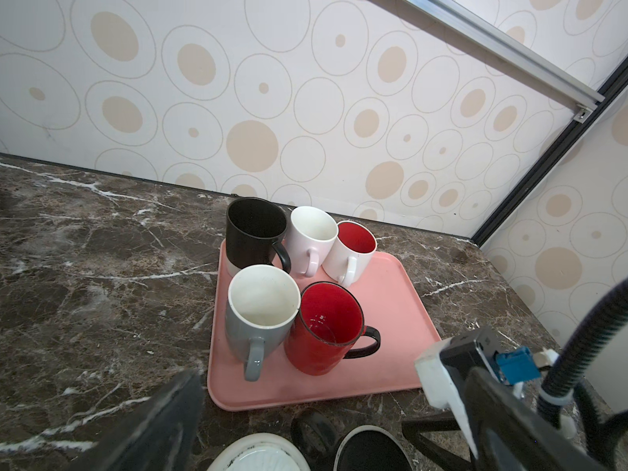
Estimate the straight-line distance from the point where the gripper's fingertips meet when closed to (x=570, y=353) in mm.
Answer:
111

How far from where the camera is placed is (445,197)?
2.442ft

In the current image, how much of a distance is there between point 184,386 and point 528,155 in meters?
0.91

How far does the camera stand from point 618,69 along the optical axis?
0.56m

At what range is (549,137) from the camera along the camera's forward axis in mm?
659

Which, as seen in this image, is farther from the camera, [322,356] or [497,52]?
[497,52]

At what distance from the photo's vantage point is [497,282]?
684mm

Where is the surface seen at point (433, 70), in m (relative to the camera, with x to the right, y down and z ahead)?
(0.243, -0.313, 0.517)

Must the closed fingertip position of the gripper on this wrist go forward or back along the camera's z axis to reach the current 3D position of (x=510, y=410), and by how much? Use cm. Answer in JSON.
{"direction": "back", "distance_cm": 2.6}

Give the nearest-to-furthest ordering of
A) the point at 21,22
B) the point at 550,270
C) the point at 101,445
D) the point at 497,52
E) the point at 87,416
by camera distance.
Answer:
the point at 101,445
the point at 87,416
the point at 21,22
the point at 497,52
the point at 550,270

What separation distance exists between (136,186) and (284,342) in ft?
1.28

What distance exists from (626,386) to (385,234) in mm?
590

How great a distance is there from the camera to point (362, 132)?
0.58 meters

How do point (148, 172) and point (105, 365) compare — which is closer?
point (105, 365)

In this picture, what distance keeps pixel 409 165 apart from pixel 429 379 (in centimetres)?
58.8

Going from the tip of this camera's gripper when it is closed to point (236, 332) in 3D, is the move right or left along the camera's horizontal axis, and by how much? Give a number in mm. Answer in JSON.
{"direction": "left", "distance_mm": 87}

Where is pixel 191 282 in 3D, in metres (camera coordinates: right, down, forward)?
(-0.180, 0.065, 0.403)

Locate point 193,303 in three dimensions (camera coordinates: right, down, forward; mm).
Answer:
(-166, 89, 380)

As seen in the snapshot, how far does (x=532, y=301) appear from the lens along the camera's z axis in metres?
0.71

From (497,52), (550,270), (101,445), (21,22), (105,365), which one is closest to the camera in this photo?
(101,445)

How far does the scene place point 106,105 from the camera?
0.47m

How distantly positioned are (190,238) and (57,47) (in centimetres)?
32.0

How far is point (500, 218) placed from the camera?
0.79 meters

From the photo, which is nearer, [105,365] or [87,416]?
[87,416]

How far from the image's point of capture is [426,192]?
722 millimetres

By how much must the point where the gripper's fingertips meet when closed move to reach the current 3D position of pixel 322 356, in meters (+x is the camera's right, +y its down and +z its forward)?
(0.005, 0.084, 0.218)

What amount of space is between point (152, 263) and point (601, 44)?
959 millimetres
